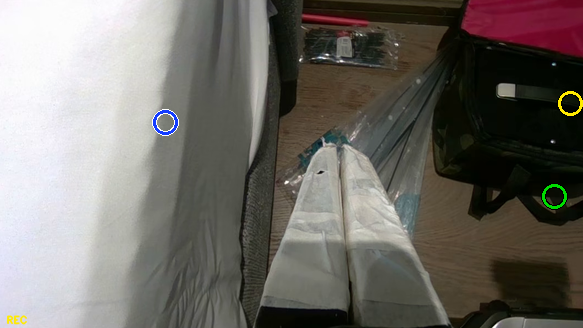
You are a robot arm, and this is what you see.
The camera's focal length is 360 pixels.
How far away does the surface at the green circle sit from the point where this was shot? The camera is 702 mm from the surface at the green circle.
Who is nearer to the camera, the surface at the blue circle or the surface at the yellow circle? the surface at the blue circle
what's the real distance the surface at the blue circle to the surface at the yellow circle Estimated: 668 mm.
